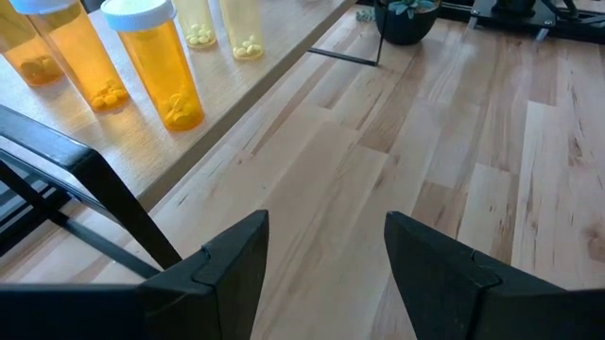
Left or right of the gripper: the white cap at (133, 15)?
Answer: Left.
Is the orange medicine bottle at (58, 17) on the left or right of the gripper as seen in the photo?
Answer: Left.
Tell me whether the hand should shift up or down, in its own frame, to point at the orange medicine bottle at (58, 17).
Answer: Up.
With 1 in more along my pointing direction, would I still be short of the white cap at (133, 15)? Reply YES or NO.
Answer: YES.
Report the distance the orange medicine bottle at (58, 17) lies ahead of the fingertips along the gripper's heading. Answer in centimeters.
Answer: 6.9 cm.
